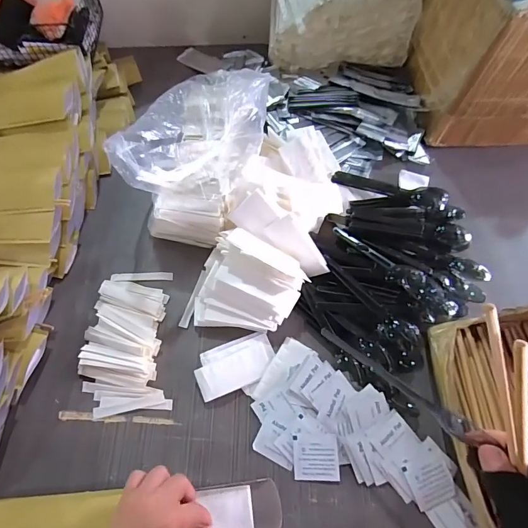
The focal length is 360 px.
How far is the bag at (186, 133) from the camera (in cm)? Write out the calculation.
Edge pixels: (105, 141), (262, 141)
Physical size: about 22.1 cm
Apparent size = 262 - 105 = 157 px
Depth = focal length * physical size / apparent size = 360 * 22.1 / 157 = 50.7 cm
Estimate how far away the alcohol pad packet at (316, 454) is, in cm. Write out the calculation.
Edge pixels: (316, 432), (316, 481)
Physical size: about 5.7 cm
Apparent size = 481 - 432 = 49 px
Depth = focal length * physical size / apparent size = 360 * 5.7 / 49 = 41.9 cm
